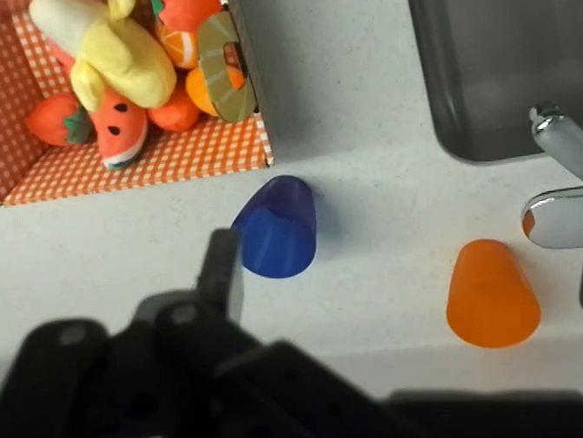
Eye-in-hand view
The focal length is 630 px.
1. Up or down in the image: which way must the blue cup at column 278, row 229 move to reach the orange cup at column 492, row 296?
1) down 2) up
1)
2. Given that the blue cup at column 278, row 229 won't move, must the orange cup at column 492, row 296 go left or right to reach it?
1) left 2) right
1)
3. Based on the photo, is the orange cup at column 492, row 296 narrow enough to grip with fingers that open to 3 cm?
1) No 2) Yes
1)
